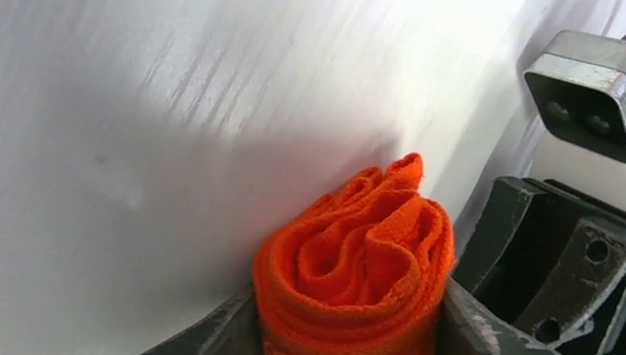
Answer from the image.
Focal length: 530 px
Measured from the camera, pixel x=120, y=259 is 0.112 m away.
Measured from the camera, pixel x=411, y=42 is 0.148 m away.
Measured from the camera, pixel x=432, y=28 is 0.152 m away.
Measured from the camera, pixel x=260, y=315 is 0.122 m away.
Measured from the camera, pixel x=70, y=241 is 0.102 m away.
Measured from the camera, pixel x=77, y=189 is 0.099 m away.
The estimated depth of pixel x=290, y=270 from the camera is 0.129 m.
